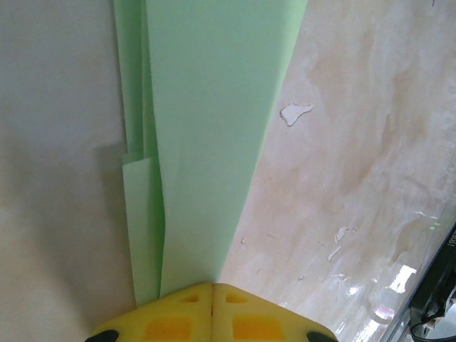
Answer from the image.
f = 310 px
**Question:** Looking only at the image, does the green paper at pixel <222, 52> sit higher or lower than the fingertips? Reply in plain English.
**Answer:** The green paper at pixel <222, 52> is higher in the image.

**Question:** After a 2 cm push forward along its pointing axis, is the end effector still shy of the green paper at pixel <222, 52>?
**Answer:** No.

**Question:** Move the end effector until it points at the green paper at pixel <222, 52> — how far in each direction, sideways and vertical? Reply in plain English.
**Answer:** Translate 0.2 cm to the right and 6.9 cm up.

